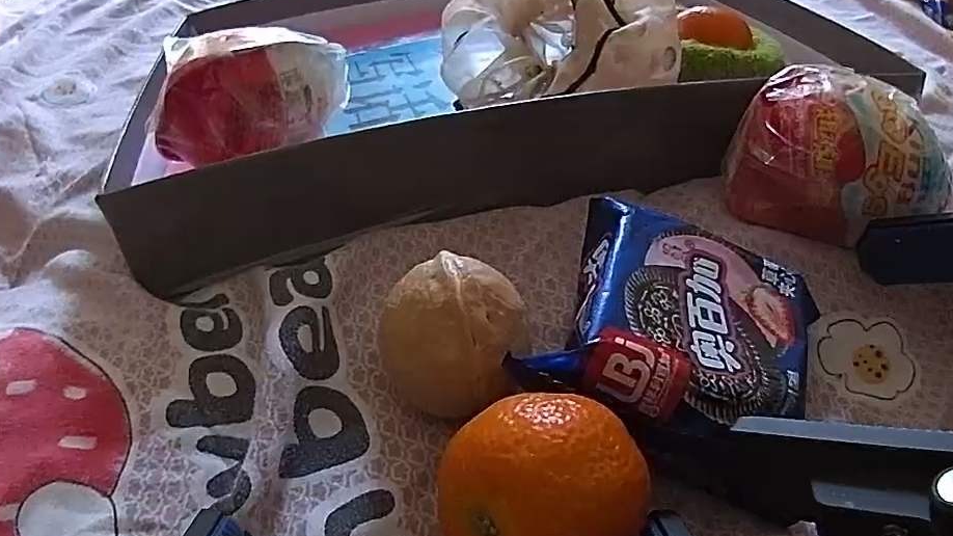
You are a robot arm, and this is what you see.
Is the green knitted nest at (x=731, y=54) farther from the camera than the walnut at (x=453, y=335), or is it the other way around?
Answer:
The green knitted nest
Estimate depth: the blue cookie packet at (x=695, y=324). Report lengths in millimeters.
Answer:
About 128 mm
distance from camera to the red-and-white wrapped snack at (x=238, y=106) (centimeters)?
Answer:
About 17.7 cm
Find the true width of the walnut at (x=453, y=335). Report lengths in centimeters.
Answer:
About 2.8 cm
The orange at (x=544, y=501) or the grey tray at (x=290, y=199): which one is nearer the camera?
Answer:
The orange
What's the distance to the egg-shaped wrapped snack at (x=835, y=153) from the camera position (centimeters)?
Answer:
About 14.7 cm
